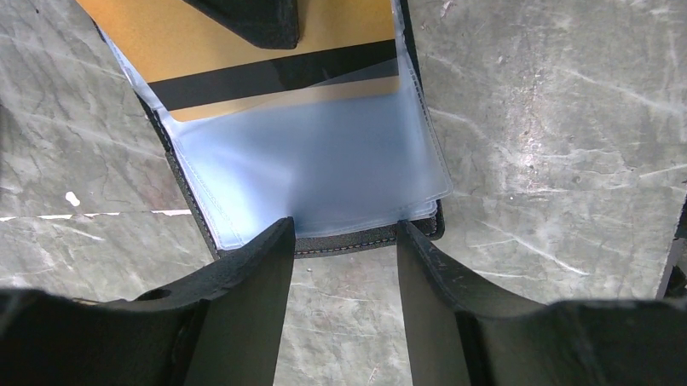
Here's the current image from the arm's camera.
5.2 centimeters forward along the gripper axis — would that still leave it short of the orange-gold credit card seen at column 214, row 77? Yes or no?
no
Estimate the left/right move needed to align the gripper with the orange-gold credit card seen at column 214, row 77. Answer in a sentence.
The left-right offset of the orange-gold credit card seen at column 214, row 77 with respect to the end effector is 4.4 centimeters to the left.
